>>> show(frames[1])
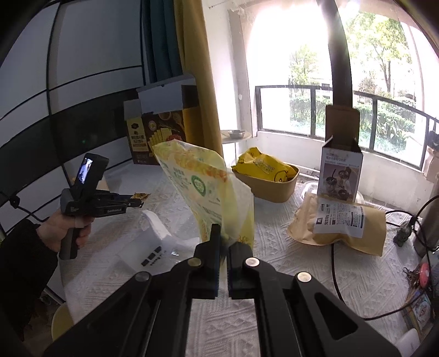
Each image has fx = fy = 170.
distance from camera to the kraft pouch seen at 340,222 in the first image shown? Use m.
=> It's about 0.229m away.
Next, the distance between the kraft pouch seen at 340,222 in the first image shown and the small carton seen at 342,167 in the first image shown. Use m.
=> About 0.114m.
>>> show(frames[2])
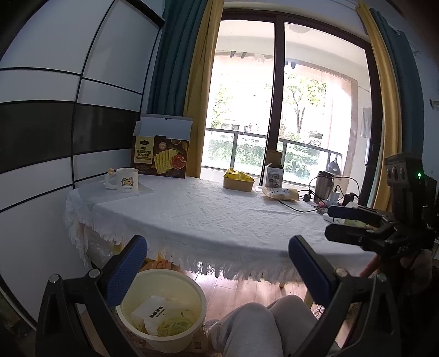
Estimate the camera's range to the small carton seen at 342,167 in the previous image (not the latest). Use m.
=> It's about 0.273m away.
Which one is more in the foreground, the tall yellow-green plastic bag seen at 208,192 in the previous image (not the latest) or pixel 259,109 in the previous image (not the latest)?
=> The tall yellow-green plastic bag seen at 208,192 in the previous image (not the latest) is closer.
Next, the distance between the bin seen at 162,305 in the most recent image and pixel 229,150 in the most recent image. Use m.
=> ~2.428m
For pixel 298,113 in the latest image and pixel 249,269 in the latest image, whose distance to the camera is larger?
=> Pixel 298,113 in the latest image, it's more distant.
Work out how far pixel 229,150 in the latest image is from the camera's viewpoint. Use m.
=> Maybe 2.607m.
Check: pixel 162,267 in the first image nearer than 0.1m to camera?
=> no
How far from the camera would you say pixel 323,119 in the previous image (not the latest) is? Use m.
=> The camera is 1.594m from pixel 323,119 in the previous image (not the latest).
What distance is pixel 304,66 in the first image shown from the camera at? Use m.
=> I'd estimate 1.458m.
